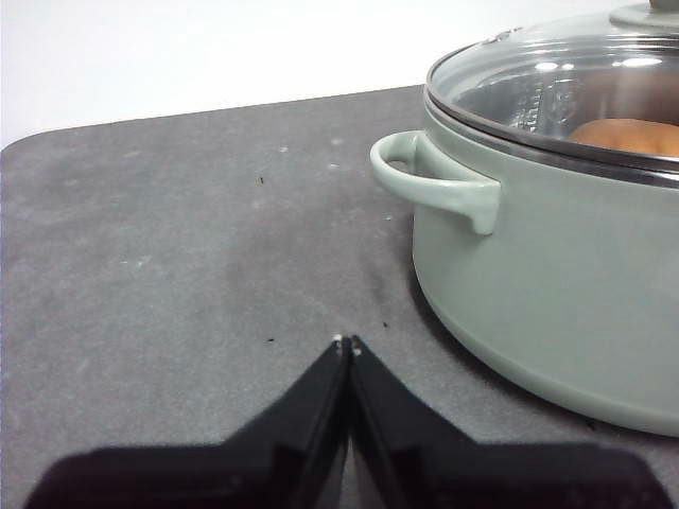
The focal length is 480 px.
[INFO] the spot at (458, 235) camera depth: 22.5 cm
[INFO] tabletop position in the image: (171, 244)
